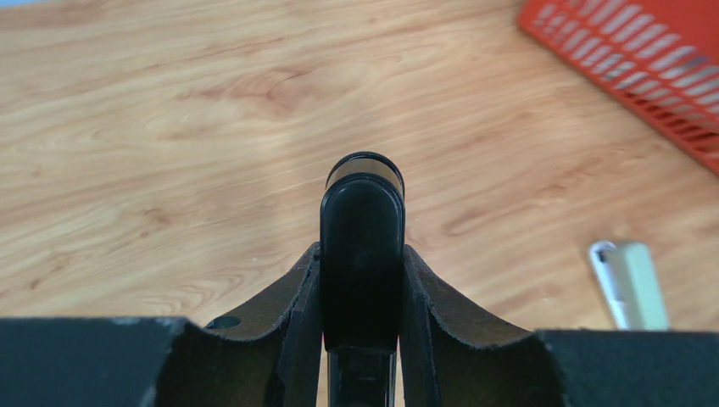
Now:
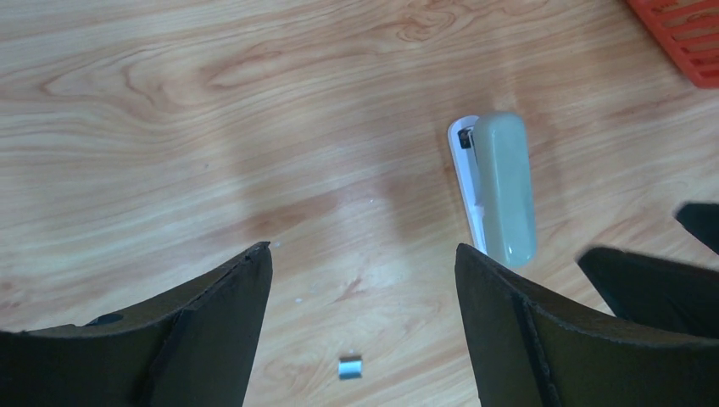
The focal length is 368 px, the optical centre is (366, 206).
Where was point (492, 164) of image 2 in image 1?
[630, 275]
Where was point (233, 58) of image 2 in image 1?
[460, 217]
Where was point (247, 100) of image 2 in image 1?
[468, 241]
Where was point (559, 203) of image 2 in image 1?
[674, 296]
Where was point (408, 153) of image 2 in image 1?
[564, 267]
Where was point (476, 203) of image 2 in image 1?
[616, 299]
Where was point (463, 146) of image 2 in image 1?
[601, 261]
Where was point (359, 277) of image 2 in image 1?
hidden
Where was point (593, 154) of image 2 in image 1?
[693, 260]
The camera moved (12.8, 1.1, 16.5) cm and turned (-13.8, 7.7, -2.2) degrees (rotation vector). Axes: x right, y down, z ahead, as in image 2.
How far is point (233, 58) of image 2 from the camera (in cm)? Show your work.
In image 1: (460, 217)
Lens distortion: small
Without the rotation = (460, 217) rotated by (13.8, -7.7, 2.2) degrees = (411, 131)
Parallax in x = 411 - 233 = 178 px
Pixels from centre = 411 - 366 = 45 px
Depth = (focal length × move right - pixels from centre × move ahead) / parallax = (368 × 12.8 - 45 × 16.5) / 178 = (4710.4 - 742.5) / 178 = 3967.9 / 178 = 22.3 cm
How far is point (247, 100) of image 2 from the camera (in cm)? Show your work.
In image 1: (468, 241)
Lens distortion: small
Without the rotation = (468, 241) rotated by (13.8, -7.7, 2.2) degrees = (417, 155)
Parallax in x = 417 - 247 = 170 px
Pixels from centre = 417 - 366 = 51 px
Depth = (focal length × move right - pixels from centre × move ahead) / parallax = (368 × 12.8 - 51 × 16.5) / 170 = (4710.4 - 841.5) / 170 = 3868.9 / 170 = 22.8 cm
